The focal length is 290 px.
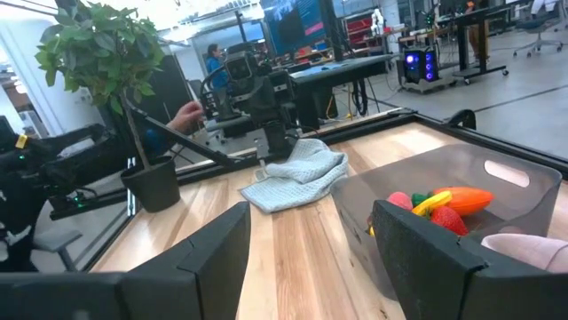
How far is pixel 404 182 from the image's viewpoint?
383 mm

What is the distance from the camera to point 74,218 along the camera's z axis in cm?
75.5

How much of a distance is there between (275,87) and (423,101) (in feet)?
12.169

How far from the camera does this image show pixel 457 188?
0.364 metres

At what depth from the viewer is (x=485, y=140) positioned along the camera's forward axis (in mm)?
527

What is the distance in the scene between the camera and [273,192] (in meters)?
0.560

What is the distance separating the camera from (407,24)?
450.2 cm

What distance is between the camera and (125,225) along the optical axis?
2.039ft

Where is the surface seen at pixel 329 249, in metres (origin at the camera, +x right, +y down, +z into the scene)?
(0.059, 0.114, 0.379)

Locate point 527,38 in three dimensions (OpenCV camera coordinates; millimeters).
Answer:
(3880, -1973, 4579)

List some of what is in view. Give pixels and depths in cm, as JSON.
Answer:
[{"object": "orange carrot", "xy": [461, 197], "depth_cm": 34.9}]

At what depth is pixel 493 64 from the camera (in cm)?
429.4

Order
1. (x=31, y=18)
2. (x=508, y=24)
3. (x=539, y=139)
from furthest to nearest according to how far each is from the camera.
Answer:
1. (x=508, y=24)
2. (x=31, y=18)
3. (x=539, y=139)

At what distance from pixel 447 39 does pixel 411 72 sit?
892mm

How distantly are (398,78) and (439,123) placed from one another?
15.063 feet

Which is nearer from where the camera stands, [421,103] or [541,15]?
[421,103]

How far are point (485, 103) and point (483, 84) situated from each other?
955 mm

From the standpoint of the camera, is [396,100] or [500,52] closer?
[396,100]
